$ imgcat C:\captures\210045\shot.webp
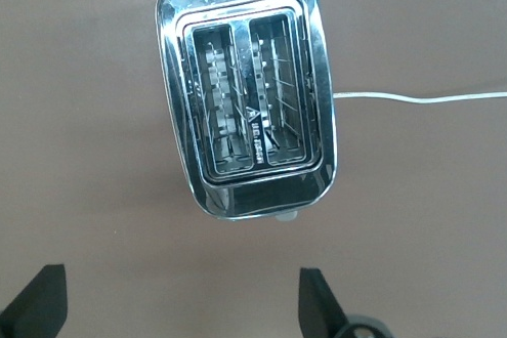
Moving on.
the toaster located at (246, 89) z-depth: 38 centimetres.
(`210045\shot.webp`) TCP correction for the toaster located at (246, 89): Right by 4 centimetres and up by 8 centimetres.
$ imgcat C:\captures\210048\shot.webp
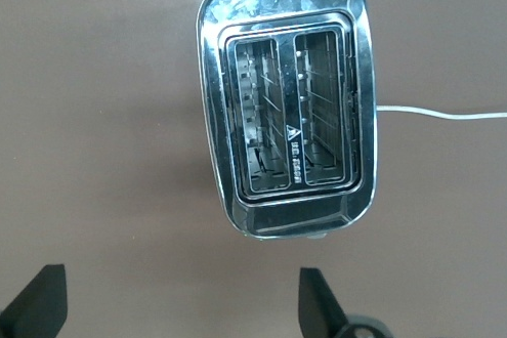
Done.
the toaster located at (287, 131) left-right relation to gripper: Right.
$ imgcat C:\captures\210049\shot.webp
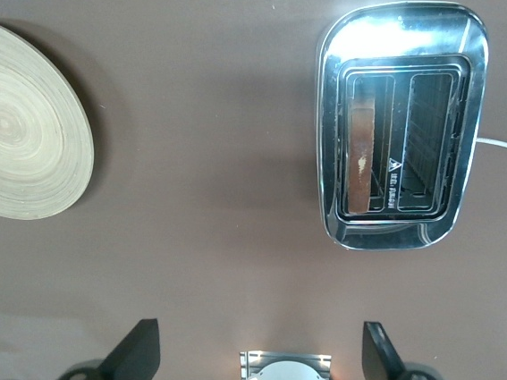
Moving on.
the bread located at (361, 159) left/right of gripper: Right.
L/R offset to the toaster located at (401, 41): Right by 11 centimetres.
